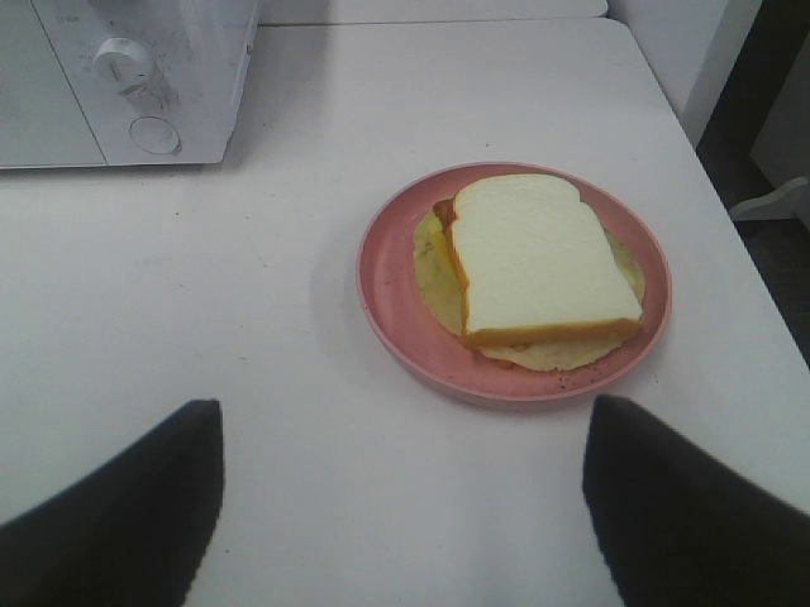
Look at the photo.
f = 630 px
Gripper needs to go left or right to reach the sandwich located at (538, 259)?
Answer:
Right
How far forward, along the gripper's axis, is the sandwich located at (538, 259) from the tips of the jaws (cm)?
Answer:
Approximately 27.7 cm
